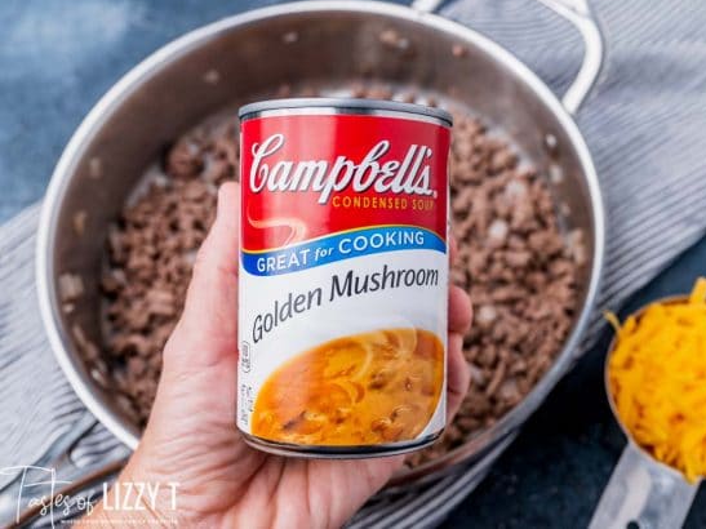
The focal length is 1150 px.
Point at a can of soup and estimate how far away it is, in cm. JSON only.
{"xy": [343, 276], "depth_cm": 35.8}
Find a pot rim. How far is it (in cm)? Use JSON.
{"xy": [263, 14], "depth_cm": 53.7}
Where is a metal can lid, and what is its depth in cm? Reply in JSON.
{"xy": [343, 106], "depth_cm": 35.0}
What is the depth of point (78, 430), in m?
0.520
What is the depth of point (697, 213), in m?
0.592
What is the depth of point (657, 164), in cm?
59.6
